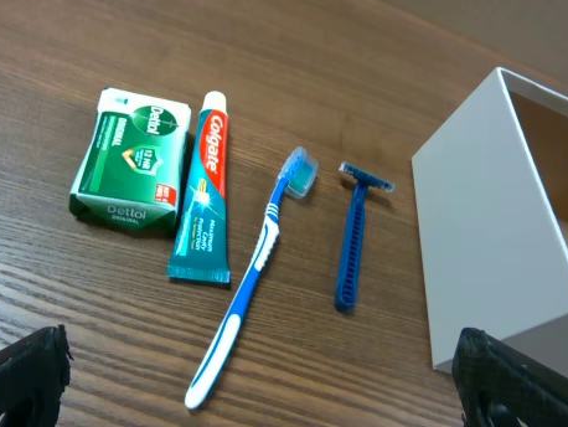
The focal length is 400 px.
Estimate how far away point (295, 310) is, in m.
0.235
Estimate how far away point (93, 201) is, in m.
0.209
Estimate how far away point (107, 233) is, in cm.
22.4
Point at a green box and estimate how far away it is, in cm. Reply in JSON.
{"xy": [127, 184], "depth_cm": 21.6}
